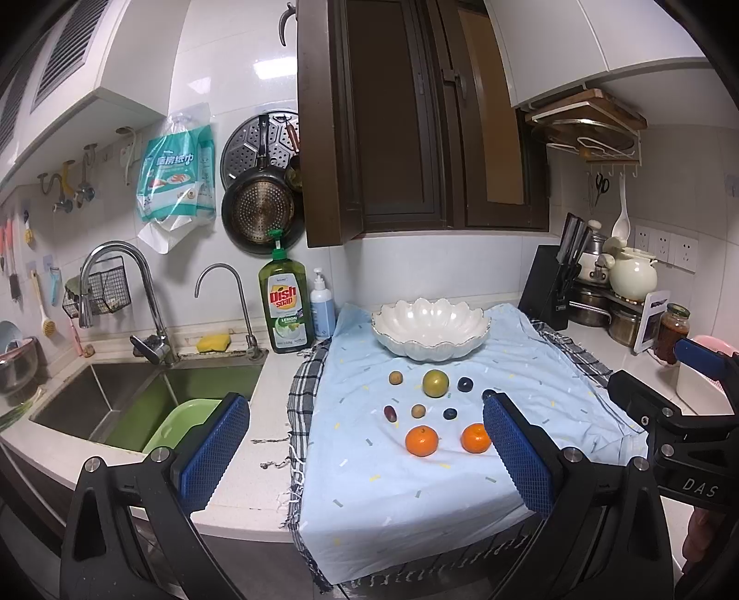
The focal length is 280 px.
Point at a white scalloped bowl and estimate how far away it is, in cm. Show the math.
Position in the image: (424, 330)
Endpoints: (373, 328), (489, 331)
Size in the image = √((489 - 373)² + (331 - 328)²) = 116 px
Physical size ≈ 27.5 cm
Depth = focal length · physical size / size in the image = 280 · 27.5 / 116 = 66.4 cm
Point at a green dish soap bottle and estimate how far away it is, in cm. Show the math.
Position in the image: (283, 284)
Endpoints: (261, 294), (307, 287)
Size in the image = √((307 - 261)² + (294 - 287)²) = 47 px
Physical size ≈ 10.9 cm
Depth = focal length · physical size / size in the image = 280 · 10.9 / 47 = 64.9 cm
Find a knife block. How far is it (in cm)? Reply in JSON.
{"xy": [540, 303], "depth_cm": 70.5}
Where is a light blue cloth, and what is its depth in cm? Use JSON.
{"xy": [381, 507], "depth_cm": 28.3}
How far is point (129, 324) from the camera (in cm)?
71.0
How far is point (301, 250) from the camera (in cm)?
71.3
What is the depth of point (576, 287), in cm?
69.0
